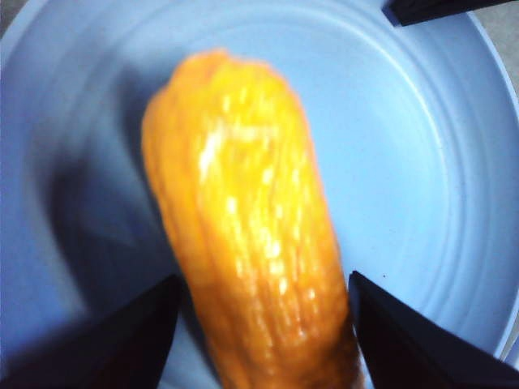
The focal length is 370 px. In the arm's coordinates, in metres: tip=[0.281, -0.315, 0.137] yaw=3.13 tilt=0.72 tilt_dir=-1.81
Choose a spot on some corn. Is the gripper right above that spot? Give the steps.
Corn: pixel (251, 243)
Going straight down, the gripper lands at: (268, 283)
Offset right in the image ≈ -0.011 m
Offset up in the image ≈ 0.005 m
Image right, in the arm's axes = (cos(yaw), sin(yaw)) = (cos(3.13), sin(3.13)) = (-1.000, 0.012)
Image up, in the arm's axes = (-sin(yaw), cos(yaw)) = (-0.012, -1.000)
Move = offset right * image right + offset up * image up = -0.011 * (-1.000, 0.012) + 0.005 * (-0.012, -1.000) = (0.011, -0.005) m
New position = tip + move = (0.281, -0.315) + (0.011, -0.005) = (0.292, -0.320) m
Length of the move = sqrt(0.011^2 + (-0.005)^2) = 0.012 m
Lined up (within 0.02 m)? 0.012 < 0.02, so yes
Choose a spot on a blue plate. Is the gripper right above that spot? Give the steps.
Blue plate: pixel (422, 162)
Going straight down, the gripper lands at: (268, 283)
Offset right in the image ≈ 0.078 m
Offset up in the image ≈ 0.058 m
Image right, in the arm's axes = (cos(yaw), sin(yaw)) = (cos(3.13), sin(3.13)) = (-1.000, 0.012)
Image up, in the arm's axes = (-sin(yaw), cos(yaw)) = (-0.012, -1.000)
Move = offset right * image right + offset up * image up = 0.078 * (-1.000, 0.012) + 0.058 * (-0.012, -1.000) = (-0.079, -0.057) m
New position = tip + move = (0.281, -0.315) + (-0.079, -0.057) = (0.202, -0.372) m
Length of the move = sqrt((-0.079)^2 + (-0.057)^2) = 0.097 m
Lined up (within 0.02 m)? 0.097 >= 0.02, so no
